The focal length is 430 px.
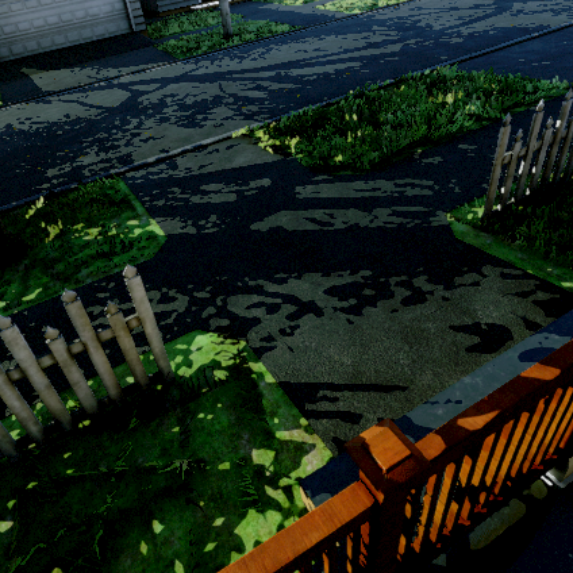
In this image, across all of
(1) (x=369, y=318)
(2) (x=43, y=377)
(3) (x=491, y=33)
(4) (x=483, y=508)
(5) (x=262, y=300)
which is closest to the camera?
(4) (x=483, y=508)

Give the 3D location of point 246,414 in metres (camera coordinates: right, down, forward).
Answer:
(-0.27, 0.80, 2.83)

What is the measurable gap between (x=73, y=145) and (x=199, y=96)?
3115 millimetres

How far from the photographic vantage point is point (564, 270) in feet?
12.6

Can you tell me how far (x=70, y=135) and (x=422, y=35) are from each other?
9381 mm

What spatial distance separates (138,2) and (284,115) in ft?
37.5

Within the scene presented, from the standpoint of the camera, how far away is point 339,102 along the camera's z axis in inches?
317

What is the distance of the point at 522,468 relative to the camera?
1.90 meters

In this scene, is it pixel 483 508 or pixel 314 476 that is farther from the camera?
pixel 314 476

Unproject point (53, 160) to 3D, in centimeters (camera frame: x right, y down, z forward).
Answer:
(-426, -230, 725)

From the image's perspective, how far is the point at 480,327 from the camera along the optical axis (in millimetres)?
3420

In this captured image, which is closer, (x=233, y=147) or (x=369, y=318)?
(x=369, y=318)

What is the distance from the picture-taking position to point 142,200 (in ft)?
18.4

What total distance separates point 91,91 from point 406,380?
11557mm

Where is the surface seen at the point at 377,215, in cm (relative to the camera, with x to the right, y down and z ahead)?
(96, -79, 478)

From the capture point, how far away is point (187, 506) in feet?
8.37

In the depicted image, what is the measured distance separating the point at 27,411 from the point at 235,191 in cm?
366

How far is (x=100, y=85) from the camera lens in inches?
443

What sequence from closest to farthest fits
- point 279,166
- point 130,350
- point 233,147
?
point 130,350
point 279,166
point 233,147

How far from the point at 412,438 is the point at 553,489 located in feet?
2.07

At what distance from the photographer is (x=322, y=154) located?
19.5 feet

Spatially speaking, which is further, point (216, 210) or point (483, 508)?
point (216, 210)

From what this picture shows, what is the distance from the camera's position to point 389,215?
188 inches
